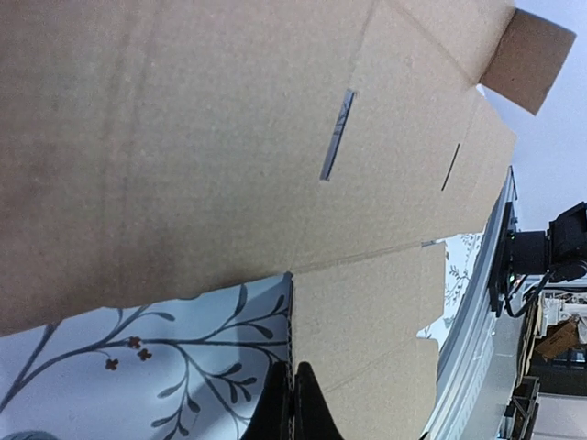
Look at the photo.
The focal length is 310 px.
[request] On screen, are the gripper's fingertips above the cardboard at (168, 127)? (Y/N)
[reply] N.
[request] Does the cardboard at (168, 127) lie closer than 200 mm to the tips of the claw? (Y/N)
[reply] Y.
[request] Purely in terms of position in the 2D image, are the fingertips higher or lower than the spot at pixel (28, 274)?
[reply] Lower.
